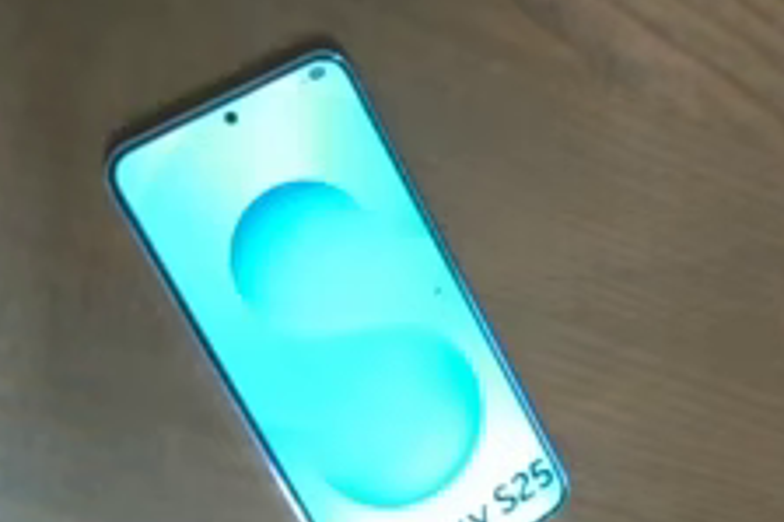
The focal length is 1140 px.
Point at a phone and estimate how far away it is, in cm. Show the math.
Position in the image: (264, 194)
Opposite edges: (234, 395), (456, 276)
Size in pixels = √((456 - 234)² + (395 - 276)²) = 252 px
Actual size ≈ 6.7 cm
Depth = focal length · actual size / size in pixels = 1140 · 6.7 / 252 = 30.3 cm
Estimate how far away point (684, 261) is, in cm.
36.3
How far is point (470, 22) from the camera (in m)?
0.330
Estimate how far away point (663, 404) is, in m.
0.358
